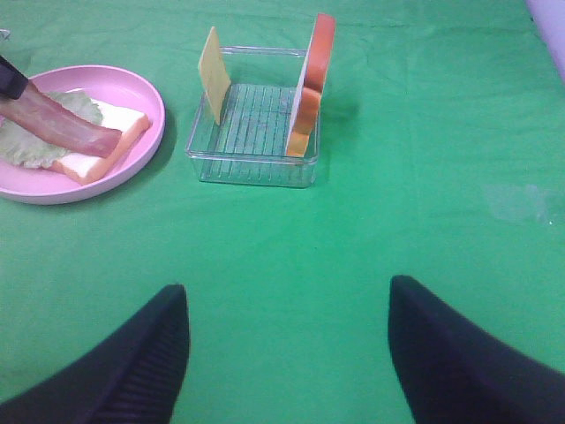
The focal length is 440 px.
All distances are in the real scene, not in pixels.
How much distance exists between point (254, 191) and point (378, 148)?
151 mm

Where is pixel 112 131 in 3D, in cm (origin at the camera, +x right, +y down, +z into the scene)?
(-18.3, -7.0, 47.7)

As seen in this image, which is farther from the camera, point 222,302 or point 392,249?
point 392,249

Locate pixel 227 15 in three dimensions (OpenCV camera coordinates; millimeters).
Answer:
(-85, -277, 682)

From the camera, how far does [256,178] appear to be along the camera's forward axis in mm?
460

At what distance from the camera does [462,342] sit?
8.4cm

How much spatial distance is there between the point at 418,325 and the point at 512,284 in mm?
343

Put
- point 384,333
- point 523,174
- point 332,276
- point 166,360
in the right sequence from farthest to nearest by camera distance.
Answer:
1. point 523,174
2. point 332,276
3. point 384,333
4. point 166,360

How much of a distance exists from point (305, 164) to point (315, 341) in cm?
16.6

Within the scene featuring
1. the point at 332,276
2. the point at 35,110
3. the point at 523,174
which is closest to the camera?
the point at 332,276

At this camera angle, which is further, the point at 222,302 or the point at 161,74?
the point at 161,74

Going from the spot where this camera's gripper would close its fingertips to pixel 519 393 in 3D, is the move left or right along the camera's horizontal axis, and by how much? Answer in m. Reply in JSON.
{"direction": "right", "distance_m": 0.035}

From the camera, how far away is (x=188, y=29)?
0.657m

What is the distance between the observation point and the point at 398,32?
655 millimetres

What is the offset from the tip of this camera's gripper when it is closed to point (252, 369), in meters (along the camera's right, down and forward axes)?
(-0.024, 0.103, 0.223)

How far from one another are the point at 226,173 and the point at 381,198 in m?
0.162

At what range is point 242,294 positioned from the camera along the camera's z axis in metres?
0.384

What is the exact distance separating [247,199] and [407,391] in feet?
1.158

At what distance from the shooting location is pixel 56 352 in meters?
0.353

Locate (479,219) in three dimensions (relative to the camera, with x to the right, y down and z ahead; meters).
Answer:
(0.193, 0.023, 0.436)

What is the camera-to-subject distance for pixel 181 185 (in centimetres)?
46.4

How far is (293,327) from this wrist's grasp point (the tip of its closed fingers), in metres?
0.257

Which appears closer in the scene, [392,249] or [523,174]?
[392,249]

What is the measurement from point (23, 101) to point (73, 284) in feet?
0.588

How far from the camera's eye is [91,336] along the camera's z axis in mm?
361

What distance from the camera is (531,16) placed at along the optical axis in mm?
684

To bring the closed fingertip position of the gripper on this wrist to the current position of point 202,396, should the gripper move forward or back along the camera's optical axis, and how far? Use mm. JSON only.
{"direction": "forward", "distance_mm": 211}
